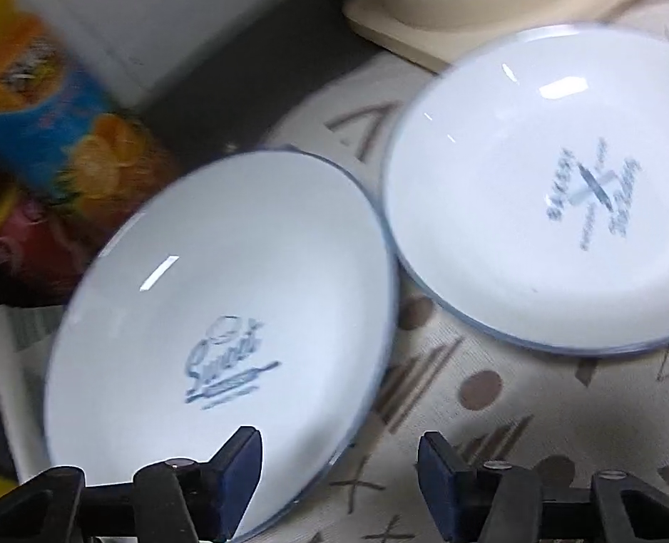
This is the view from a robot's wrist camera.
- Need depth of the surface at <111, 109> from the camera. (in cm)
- approximately 29.0 centimeters
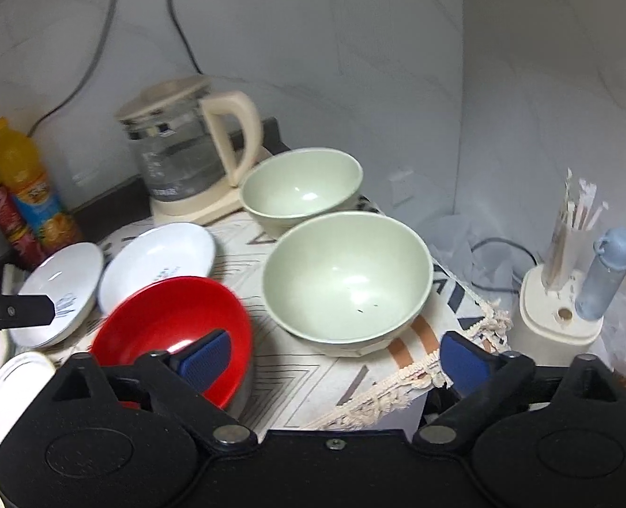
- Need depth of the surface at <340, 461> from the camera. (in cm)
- approximately 5.1 centimeters
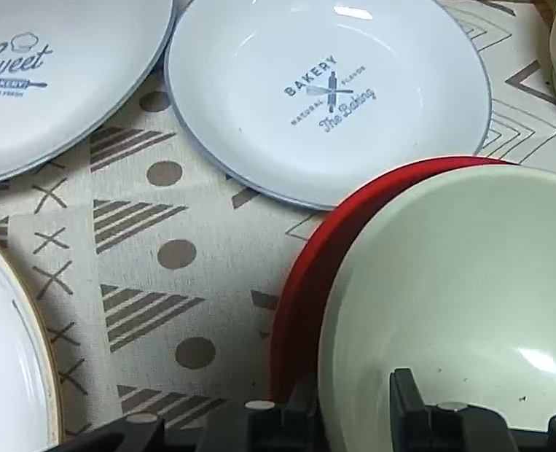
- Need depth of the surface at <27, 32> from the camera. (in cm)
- approximately 29.7 centimeters
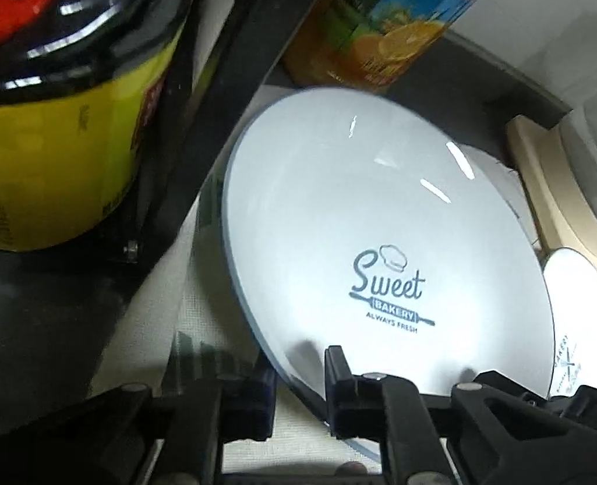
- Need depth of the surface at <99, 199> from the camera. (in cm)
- approximately 12.9 centimeters
